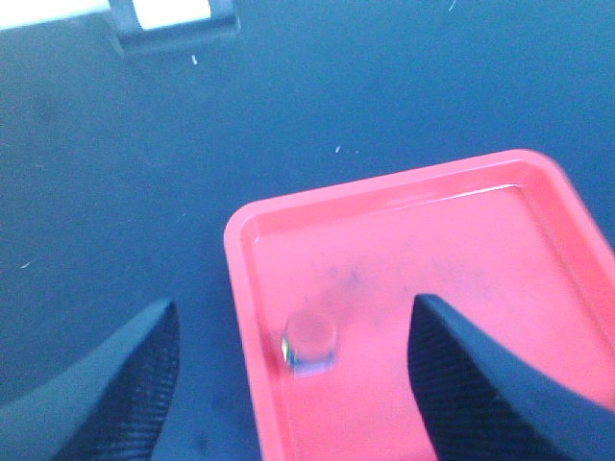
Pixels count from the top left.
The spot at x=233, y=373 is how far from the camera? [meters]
The estimated depth of the spot at x=233, y=373 from the camera is 0.407 m.
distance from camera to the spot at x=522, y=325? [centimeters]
The depth of the spot at x=522, y=325 is 42.6 cm.
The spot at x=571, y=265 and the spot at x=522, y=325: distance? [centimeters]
The real-world distance between the spot at x=571, y=265 and the spot at x=522, y=325 is approximately 8.0 cm.
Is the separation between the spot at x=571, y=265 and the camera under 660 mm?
yes
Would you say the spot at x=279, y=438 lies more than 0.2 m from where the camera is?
yes
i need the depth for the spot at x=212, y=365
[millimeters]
From the viewpoint of this photo, the spot at x=212, y=365 is 411 mm away.
